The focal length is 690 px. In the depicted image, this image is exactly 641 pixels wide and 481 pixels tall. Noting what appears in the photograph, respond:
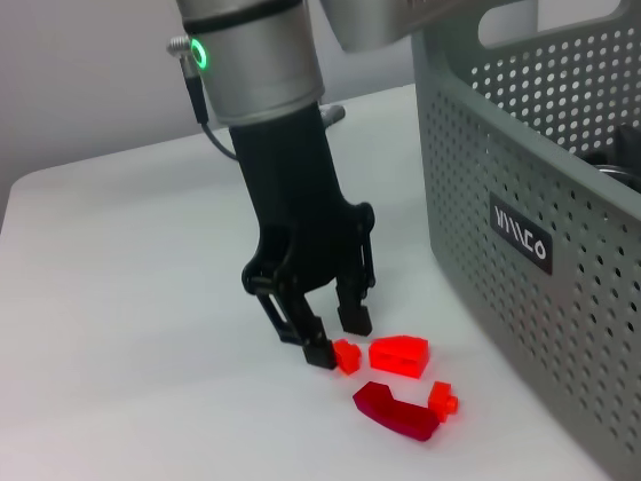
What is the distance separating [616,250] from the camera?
259mm

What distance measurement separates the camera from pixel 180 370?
1.461ft

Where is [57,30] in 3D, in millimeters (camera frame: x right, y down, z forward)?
(-262, -210, 711)

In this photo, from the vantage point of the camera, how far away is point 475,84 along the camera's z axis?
0.493 m

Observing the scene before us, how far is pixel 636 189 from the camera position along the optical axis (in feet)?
1.600

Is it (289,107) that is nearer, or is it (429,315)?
(289,107)

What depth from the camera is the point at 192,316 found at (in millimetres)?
491

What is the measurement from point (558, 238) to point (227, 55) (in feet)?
0.557

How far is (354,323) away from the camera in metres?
0.434

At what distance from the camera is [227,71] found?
12.92 inches

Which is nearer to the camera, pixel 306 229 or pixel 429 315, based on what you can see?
pixel 306 229

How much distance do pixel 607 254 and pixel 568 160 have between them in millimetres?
39

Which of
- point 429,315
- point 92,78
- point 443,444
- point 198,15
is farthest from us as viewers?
point 92,78

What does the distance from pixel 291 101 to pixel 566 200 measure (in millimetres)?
137

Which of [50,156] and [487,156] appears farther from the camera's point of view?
[50,156]

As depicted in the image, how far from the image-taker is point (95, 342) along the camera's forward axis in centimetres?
48.2

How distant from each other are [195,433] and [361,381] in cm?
10.0

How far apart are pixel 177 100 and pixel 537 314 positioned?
0.542 meters

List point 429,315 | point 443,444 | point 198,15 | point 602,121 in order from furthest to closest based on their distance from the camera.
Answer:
point 602,121 → point 429,315 → point 443,444 → point 198,15

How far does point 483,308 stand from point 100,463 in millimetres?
233

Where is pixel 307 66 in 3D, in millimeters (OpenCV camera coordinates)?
(-6, -84, 337)

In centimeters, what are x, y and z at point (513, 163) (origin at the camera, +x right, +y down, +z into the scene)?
(8.6, -3.4, 30.7)

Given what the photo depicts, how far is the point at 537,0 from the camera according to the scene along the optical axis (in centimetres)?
79.1
